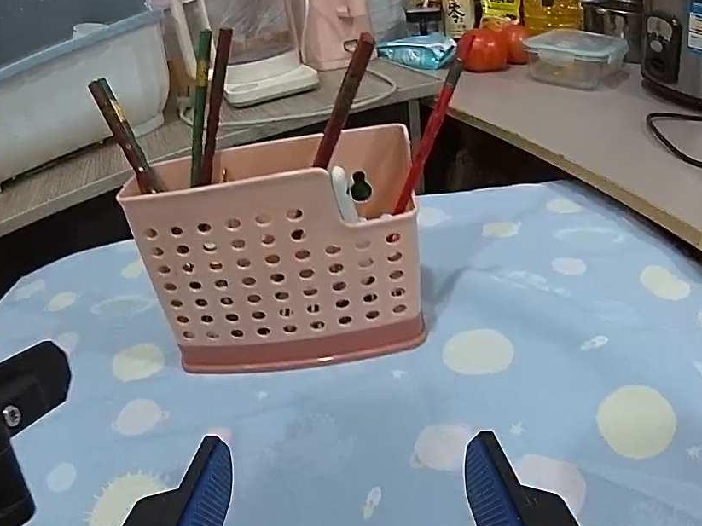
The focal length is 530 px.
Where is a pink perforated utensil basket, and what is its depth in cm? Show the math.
Position in the image: (266, 280)
Edges: (149, 274), (417, 234)
Span in pixels = sqrt((417 - 149)^2 + (274 - 234)^2) = 271 px
Physical span: about 17.9 cm
Depth = focal length * physical span / span in pixels = 530 * 17.9 / 271 = 35.0 cm
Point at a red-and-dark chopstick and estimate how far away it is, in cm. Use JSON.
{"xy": [366, 46], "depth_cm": 25.7}
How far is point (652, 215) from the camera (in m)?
0.440
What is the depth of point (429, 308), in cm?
40.4
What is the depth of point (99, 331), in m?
0.441
